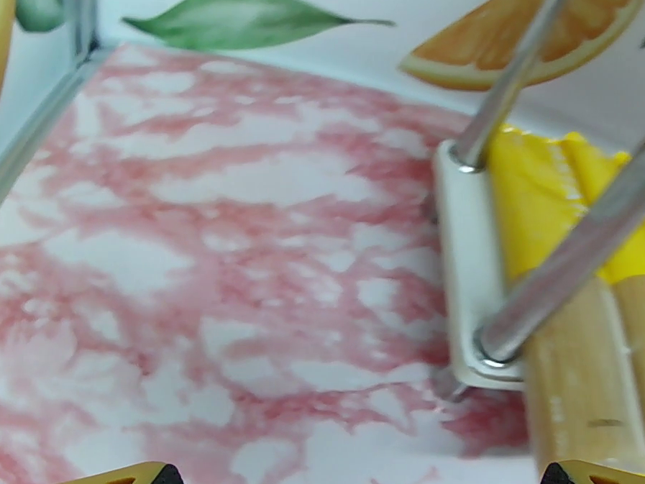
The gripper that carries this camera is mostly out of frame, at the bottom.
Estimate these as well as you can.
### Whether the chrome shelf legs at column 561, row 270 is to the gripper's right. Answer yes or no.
yes

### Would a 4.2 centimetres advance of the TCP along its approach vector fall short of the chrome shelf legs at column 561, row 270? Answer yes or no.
yes

